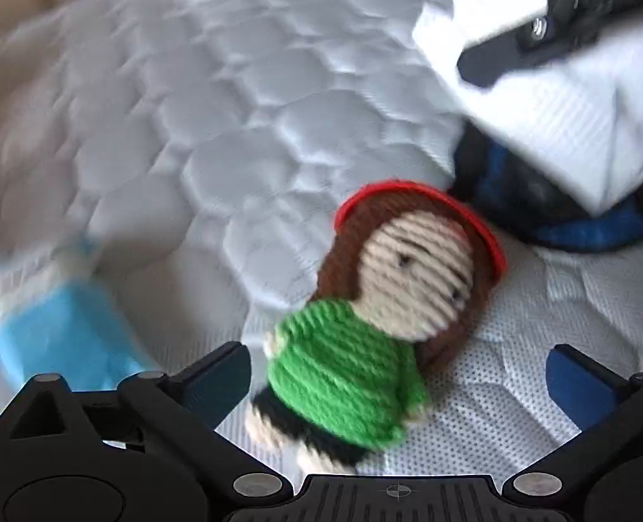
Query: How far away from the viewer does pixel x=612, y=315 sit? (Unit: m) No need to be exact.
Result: It's 0.23 m away.
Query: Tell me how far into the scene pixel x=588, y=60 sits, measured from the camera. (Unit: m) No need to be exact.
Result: 0.14 m, roughly.
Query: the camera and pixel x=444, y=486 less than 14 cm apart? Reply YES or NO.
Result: YES
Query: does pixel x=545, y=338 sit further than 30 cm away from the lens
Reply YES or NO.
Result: NO
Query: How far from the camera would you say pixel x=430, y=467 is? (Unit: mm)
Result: Looks like 193 mm.
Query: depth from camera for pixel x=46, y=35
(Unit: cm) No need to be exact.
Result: It's 45 cm away.
